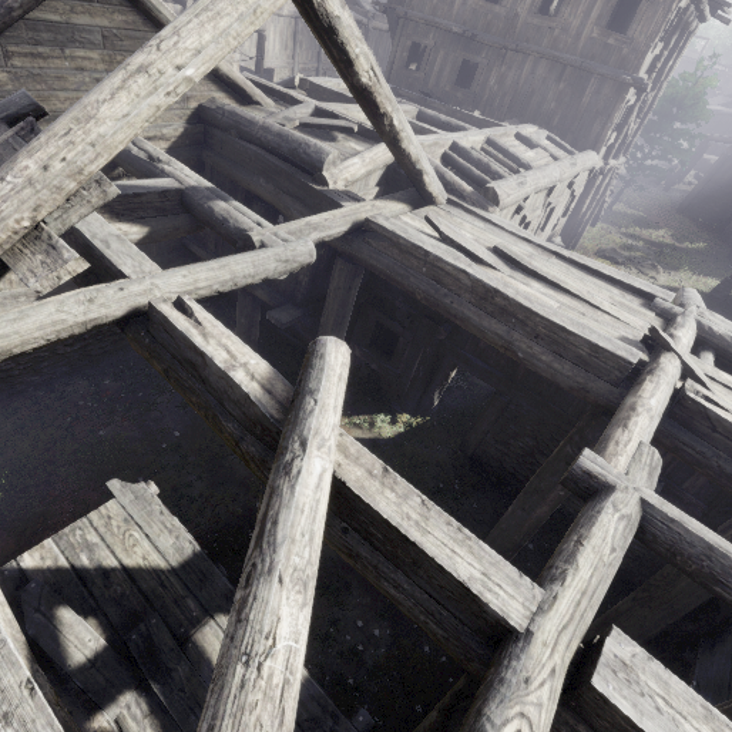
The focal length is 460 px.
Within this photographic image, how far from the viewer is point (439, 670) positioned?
26.1 ft

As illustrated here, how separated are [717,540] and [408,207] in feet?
21.7

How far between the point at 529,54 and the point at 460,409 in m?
13.4

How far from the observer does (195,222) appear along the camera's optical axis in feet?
23.3

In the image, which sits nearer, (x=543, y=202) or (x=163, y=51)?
(x=163, y=51)

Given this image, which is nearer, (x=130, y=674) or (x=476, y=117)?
(x=130, y=674)

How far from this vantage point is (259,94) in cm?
965

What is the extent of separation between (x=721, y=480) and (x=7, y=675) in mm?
6956

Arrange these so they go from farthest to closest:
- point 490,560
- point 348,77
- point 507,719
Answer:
point 348,77 → point 490,560 → point 507,719

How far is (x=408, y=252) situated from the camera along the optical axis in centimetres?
713

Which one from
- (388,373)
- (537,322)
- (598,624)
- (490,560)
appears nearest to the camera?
(490,560)

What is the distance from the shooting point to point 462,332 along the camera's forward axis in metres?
10.3

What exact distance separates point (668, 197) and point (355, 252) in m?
42.4

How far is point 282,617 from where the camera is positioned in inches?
89.9

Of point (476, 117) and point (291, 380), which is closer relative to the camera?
point (291, 380)

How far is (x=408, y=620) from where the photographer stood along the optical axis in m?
8.38

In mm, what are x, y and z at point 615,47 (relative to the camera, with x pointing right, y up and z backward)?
(8137, 10455, -15560)

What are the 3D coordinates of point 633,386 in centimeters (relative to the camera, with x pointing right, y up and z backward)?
(314, -24, -566)

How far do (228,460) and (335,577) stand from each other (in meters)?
3.29

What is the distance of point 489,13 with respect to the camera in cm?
1701

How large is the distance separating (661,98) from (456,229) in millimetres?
30650

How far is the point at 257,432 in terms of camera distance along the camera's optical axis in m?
4.00

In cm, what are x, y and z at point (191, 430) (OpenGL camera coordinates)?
(-396, -146, -1001)
